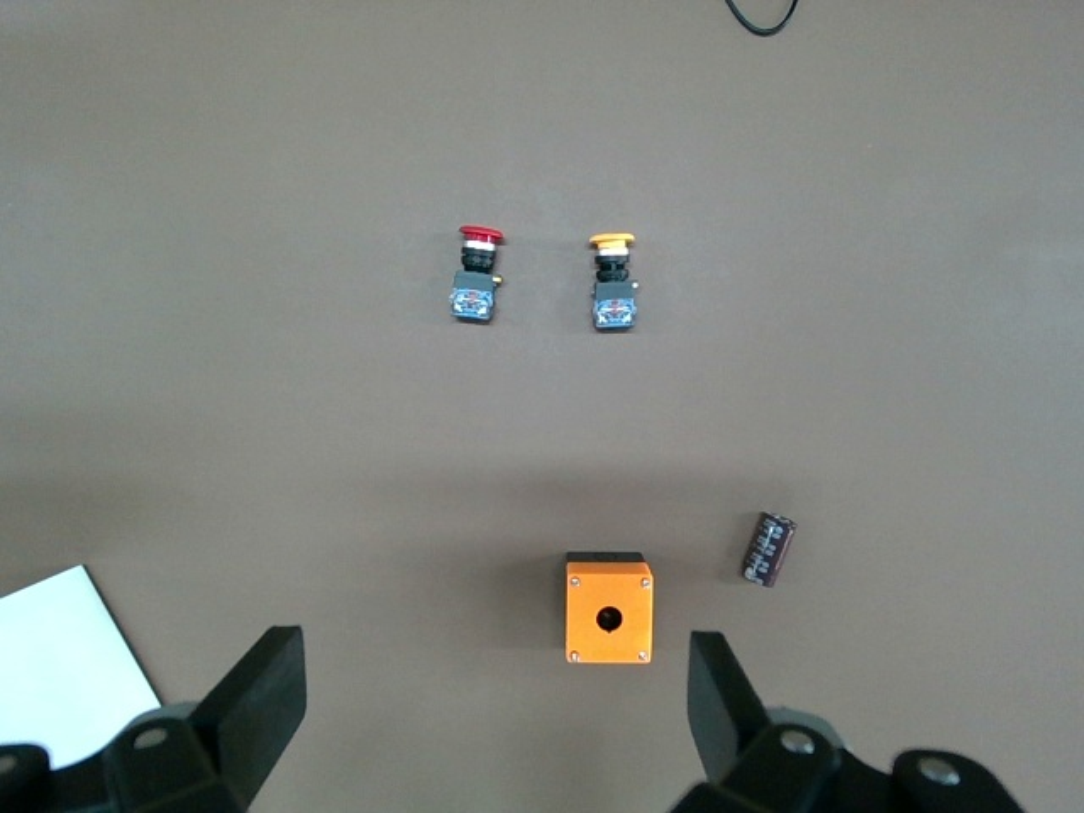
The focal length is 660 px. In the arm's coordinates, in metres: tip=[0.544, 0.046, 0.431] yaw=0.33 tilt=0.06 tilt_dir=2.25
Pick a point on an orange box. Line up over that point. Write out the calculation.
Orange box: at (610, 612)
Where the gripper would land: (540, 446)
Gap right in the image ≈ 0.061 m
Gap up in the image ≈ -0.140 m
Image right, in the arm's axes = (cos(yaw), sin(yaw)) = (cos(0.33), sin(0.33)) = (0.946, 0.324)
Image up, in the arm's axes = (-sin(yaw), cos(yaw)) = (-0.324, 0.946)
Move = gap right · image right + gap up · image up = 0.061 · (0.946, 0.324) + (-0.140) · (-0.324, 0.946) = (0.103, -0.113) m
Target = tip + move = (0.544, 0.046) + (0.103, -0.113) = (0.647, -0.067) m
Length of the move = √(0.103² + (-0.113)²) = 0.153 m
Lined up already (within 0.02 m)? 0.153 ≥ 0.02, so no
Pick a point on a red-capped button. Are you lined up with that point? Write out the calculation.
Red-capped button: at (478, 273)
Where the gripper would land: (540, 446)
Gap right in the image ≈ -0.049 m
Gap up in the image ≈ 0.152 m
Image right, in the arm's axes = (cos(yaw), sin(yaw)) = (cos(0.33), sin(0.33)) = (0.946, 0.324)
Image up, in the arm's axes = (-sin(yaw), cos(yaw)) = (-0.324, 0.946)
Move = gap right · image right + gap up · image up = -0.049 · (0.946, 0.324) + 0.152 · (-0.324, 0.946) = (-0.096, 0.128) m
Target = tip + move = (0.544, 0.046) + (-0.096, 0.128) = (0.448, 0.174) m
Length of the move = √((-0.096)² + 0.128²) = 0.160 m
Lined up (within 0.02 m)? 0.160 ≥ 0.02, so no
